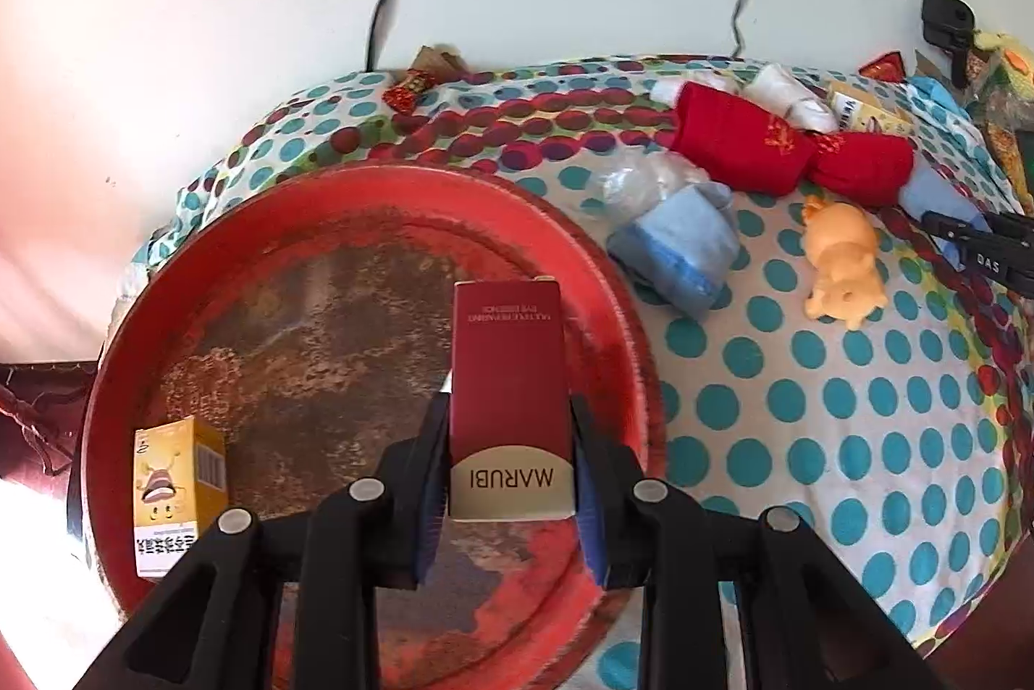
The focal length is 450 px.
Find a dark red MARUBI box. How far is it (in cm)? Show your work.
Pixel: (507, 386)
Opposite edges: (450, 400), (570, 399)
Size in the image = √((570 − 450)² + (400 − 399)²) = 120 px
Physical size ≈ 2.9 cm
Distance from the camera = focal length × physical size / size in the image = 450 × 2.9 / 120 = 10.9 cm
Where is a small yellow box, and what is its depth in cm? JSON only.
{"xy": [177, 493], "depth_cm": 15.6}
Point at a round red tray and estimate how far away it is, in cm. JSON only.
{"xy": [173, 293], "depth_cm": 24.4}
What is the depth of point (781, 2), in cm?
33.3
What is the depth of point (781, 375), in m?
0.198
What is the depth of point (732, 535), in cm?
6.5
